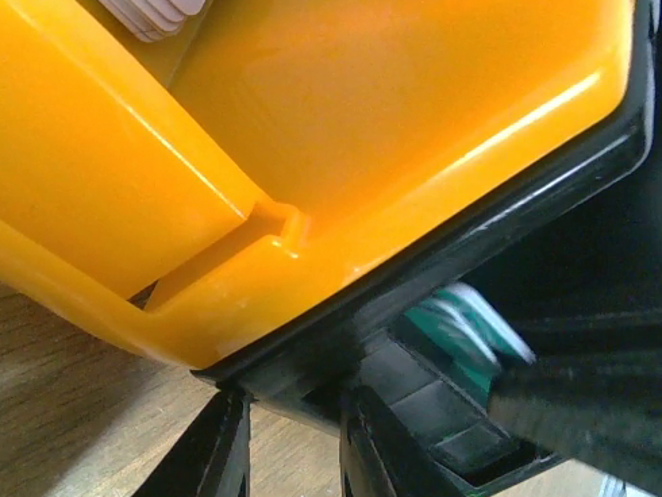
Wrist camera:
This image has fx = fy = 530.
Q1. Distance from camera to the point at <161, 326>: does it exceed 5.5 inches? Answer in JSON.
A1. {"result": false}

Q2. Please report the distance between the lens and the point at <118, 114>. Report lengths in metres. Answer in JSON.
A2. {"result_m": 0.046}

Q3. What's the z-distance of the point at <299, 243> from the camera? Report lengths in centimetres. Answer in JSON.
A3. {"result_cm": 6.1}

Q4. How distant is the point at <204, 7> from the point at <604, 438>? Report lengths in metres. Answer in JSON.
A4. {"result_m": 0.105}

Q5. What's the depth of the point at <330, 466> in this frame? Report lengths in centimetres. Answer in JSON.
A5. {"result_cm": 15.3}

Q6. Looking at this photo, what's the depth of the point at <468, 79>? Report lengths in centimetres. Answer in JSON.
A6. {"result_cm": 6.1}

